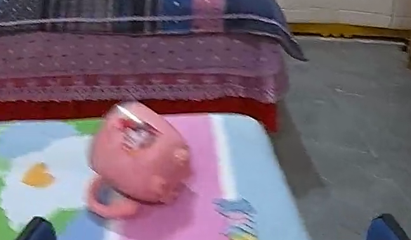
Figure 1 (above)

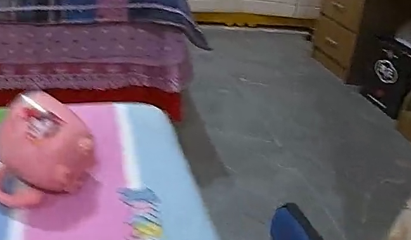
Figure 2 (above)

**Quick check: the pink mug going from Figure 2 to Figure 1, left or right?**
Right

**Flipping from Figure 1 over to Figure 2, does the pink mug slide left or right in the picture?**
Left

